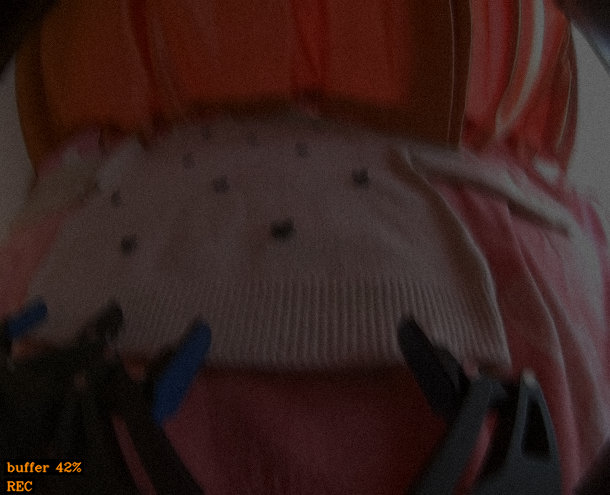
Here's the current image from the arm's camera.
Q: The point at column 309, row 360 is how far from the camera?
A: Approximately 118mm.
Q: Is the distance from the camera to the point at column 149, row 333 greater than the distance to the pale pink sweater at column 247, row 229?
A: No.
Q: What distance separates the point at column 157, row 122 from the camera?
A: Depth: 447mm.
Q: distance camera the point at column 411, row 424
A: The point at column 411, row 424 sits about 91mm away.
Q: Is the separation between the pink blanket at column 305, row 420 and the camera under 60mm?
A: No.
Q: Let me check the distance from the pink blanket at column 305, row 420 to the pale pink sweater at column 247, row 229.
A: 153mm
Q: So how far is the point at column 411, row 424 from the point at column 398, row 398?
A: I'd say 19mm.
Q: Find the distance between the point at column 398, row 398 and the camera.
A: About 104mm from the camera.
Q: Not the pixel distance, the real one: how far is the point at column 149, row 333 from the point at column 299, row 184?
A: roughly 202mm
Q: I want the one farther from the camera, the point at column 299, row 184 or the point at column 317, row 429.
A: The point at column 299, row 184 sits farther back.
